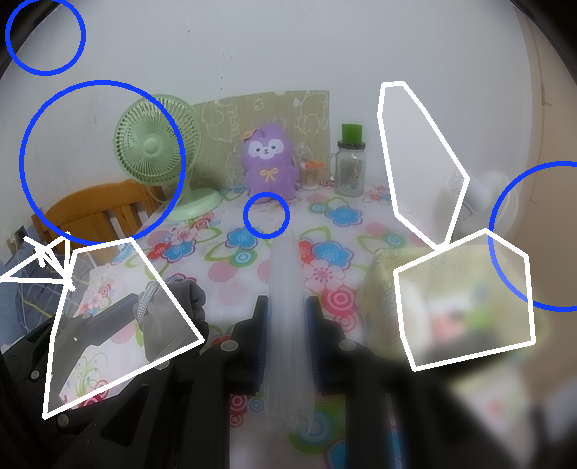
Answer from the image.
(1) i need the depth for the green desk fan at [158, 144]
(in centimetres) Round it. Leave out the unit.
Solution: 37
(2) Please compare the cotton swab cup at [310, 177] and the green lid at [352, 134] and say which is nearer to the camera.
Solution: green lid
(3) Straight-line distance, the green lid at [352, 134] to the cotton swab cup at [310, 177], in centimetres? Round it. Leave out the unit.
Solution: 17
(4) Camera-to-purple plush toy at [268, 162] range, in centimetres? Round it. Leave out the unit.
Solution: 52
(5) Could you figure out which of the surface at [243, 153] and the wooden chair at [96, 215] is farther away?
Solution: wooden chair at [96, 215]
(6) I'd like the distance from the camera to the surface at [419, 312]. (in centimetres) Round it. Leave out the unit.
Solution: 15
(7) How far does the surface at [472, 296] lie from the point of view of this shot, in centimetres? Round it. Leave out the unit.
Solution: 23
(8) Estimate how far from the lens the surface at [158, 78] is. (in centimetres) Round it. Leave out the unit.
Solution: 44
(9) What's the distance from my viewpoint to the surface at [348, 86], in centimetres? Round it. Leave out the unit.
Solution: 50
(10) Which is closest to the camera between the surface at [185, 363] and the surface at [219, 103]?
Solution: surface at [185, 363]
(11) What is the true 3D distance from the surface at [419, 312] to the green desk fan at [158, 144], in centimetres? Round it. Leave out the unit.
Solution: 51
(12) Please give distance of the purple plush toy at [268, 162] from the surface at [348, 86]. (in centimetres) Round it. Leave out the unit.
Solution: 33
